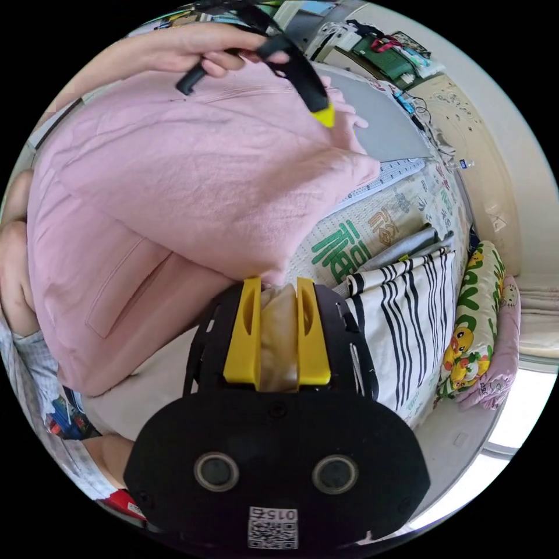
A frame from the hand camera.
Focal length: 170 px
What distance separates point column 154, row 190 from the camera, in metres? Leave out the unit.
0.16

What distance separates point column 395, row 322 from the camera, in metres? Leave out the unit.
0.29

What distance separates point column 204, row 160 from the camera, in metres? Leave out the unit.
0.18

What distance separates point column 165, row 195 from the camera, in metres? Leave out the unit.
0.17

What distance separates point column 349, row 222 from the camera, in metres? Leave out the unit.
0.32

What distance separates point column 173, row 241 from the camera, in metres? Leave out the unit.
0.18

